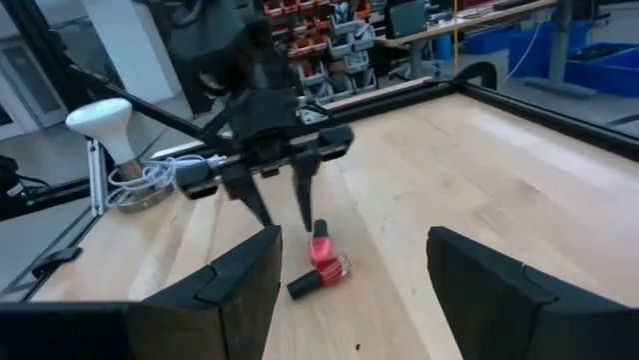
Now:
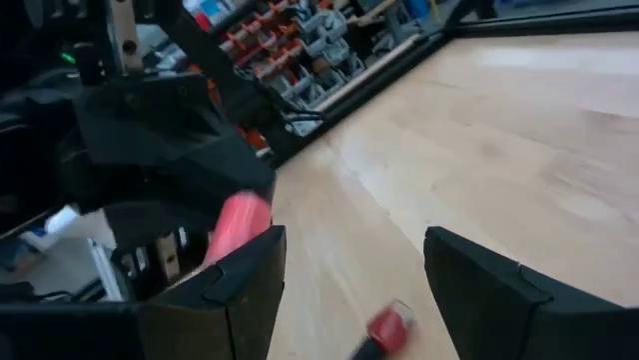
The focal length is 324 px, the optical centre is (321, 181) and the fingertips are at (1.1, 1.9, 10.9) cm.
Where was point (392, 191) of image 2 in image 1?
[365, 191]
